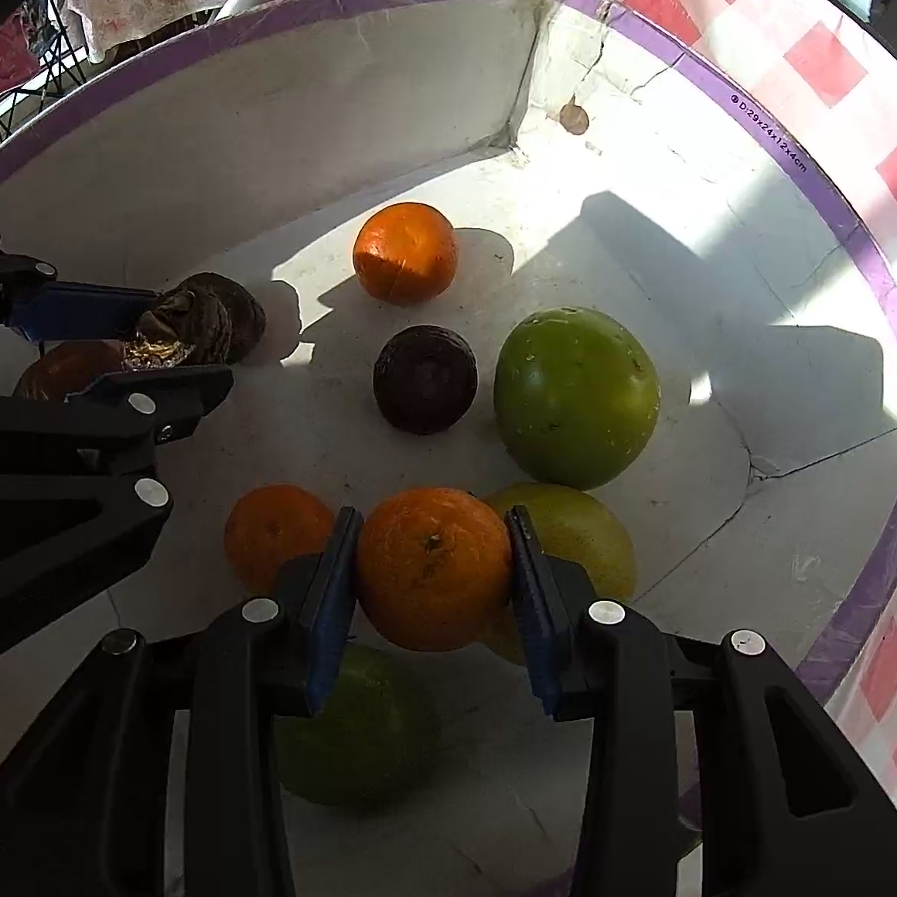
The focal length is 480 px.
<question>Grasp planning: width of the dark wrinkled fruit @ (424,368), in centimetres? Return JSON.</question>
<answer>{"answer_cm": 3.9}</answer>
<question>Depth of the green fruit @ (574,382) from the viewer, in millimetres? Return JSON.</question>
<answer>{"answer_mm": 145}</answer>
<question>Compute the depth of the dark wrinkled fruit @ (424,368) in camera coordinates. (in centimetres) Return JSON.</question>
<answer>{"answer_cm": 17.5}</answer>
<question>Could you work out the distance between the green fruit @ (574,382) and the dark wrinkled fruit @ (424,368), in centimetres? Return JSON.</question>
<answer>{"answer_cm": 5.7}</answer>
